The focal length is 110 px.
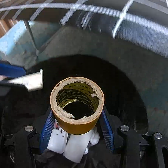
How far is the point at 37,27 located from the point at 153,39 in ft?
2.070

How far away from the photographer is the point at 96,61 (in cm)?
18.6

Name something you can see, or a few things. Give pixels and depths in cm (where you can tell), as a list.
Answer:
- tape roll (75, 125)
- black bag (126, 85): 15.9 cm
- white strip (35, 80)

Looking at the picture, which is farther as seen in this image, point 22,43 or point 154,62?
point 22,43

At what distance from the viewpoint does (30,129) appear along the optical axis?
0.244 ft

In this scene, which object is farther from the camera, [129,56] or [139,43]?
[129,56]

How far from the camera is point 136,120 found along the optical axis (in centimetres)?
13.4

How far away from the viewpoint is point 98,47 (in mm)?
409

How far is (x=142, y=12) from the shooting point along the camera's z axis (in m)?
0.080

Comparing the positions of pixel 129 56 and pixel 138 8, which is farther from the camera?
pixel 129 56

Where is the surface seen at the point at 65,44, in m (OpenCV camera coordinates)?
(-0.079, -0.166, 0.453)

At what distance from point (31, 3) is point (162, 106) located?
394 millimetres

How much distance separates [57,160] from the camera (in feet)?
0.674

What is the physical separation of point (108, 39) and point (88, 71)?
0.923 feet

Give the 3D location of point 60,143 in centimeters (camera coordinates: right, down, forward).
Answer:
(-5.2, 13.7, 23.0)

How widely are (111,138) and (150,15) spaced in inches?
4.30

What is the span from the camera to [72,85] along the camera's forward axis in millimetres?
111

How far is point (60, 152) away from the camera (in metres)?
0.225
